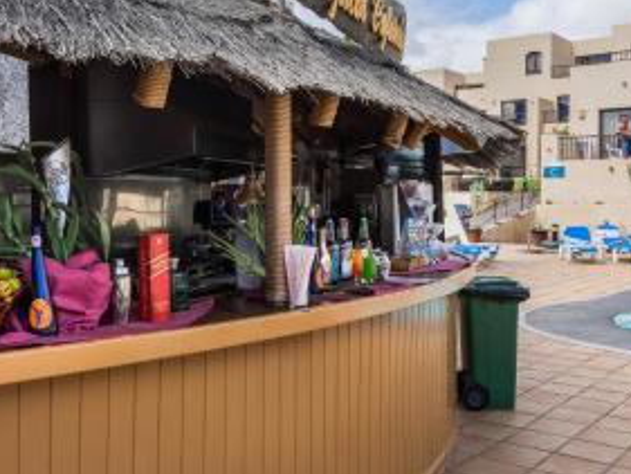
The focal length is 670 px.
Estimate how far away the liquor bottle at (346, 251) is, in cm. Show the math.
Opposite edges: (345, 217), (346, 279)
Actual span: about 36.1 cm
Span in pixels = sqrt((346 - 345)^2 + (279 - 217)^2) = 62 px
Depth = focal length * actual span / span in pixels = 670 * 36.1 / 62 = 390.1 cm
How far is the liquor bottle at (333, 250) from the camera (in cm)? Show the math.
Opposite edges: (332, 218), (335, 281)
Actual span: about 36.4 cm
Span in pixels = sqrt((335 - 332)^2 + (281 - 218)^2) = 63 px
Depth = focal length * actual span / span in pixels = 670 * 36.4 / 63 = 387.1 cm
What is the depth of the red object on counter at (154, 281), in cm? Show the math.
Opposite edges: (154, 230), (154, 322)
Actual span: about 37.5 cm
Span in pixels = 322 - 230 = 92 px
Depth = focal length * actual span / span in pixels = 670 * 37.5 / 92 = 273.1 cm
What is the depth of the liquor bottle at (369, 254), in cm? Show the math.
Opposite edges: (365, 215), (368, 284)
Actual span: about 40.7 cm
Span in pixels = sqrt((368 - 365)^2 + (284 - 215)^2) = 69 px
Depth = focal length * actual span / span in pixels = 670 * 40.7 / 69 = 395.2 cm
